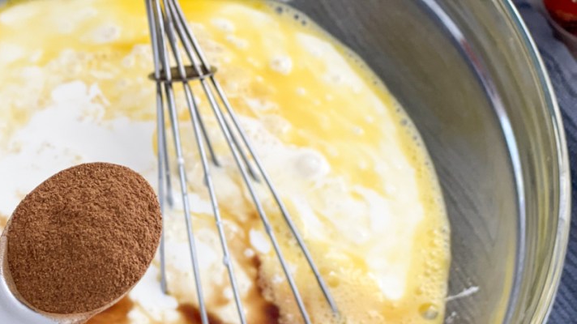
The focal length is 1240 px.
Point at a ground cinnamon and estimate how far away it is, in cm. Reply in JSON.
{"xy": [83, 239], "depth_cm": 21.0}
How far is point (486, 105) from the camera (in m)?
0.270
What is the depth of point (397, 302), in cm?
26.9
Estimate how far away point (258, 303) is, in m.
0.267
